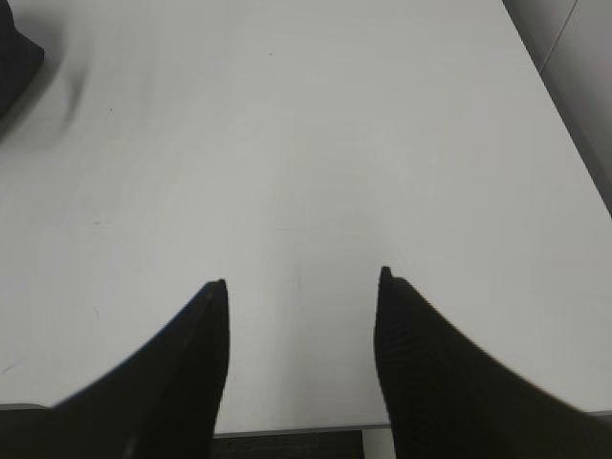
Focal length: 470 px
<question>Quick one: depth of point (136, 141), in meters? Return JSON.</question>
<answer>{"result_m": 0.445}</answer>
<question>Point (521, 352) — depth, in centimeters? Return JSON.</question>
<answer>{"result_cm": 32.8}</answer>
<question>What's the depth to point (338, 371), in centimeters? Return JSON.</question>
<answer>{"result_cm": 32.1}</answer>
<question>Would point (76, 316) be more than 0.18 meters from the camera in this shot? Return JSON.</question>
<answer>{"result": true}</answer>
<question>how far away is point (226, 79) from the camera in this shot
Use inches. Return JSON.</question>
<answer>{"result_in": 19.5}</answer>
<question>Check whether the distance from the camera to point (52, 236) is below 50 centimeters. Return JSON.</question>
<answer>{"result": true}</answer>
